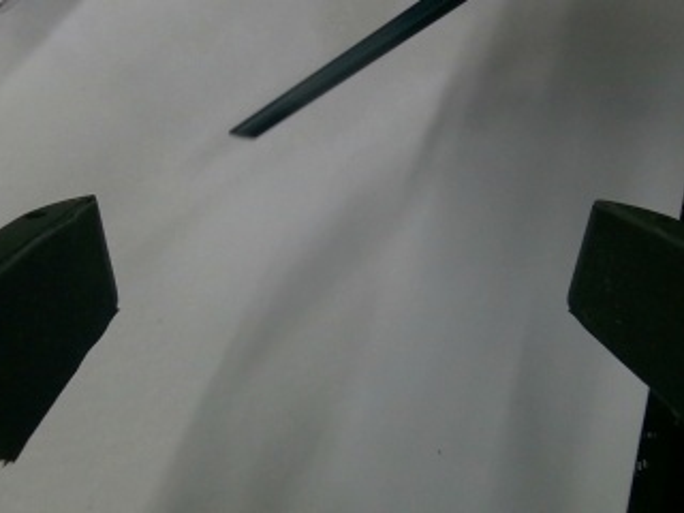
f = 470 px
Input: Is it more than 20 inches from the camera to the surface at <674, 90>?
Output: no
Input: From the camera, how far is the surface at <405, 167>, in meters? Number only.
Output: 0.19
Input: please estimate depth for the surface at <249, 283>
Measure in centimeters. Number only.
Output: 16
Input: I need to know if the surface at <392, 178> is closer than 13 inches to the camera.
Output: yes
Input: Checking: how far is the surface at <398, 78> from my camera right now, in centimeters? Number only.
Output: 21
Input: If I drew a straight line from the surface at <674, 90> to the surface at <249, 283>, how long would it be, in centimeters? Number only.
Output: 21
